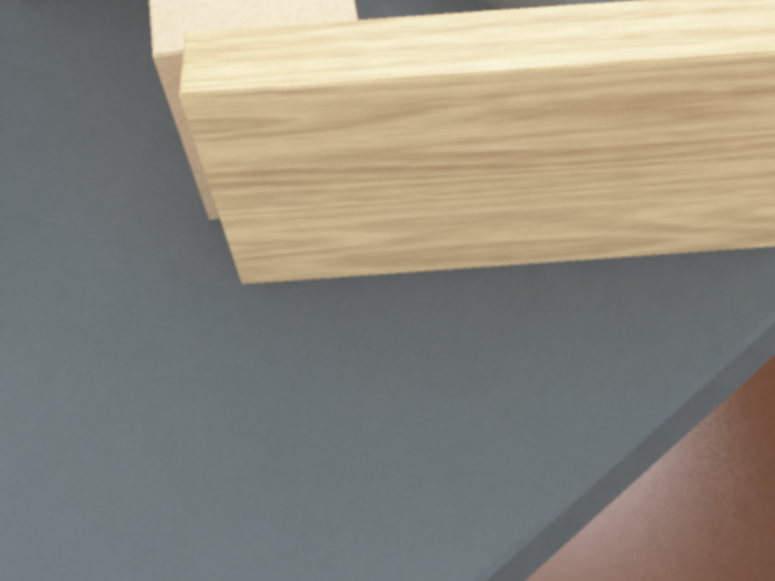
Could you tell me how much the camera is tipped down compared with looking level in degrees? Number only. 55
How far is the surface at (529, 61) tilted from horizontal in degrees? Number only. 2
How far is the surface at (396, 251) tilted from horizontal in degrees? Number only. 90
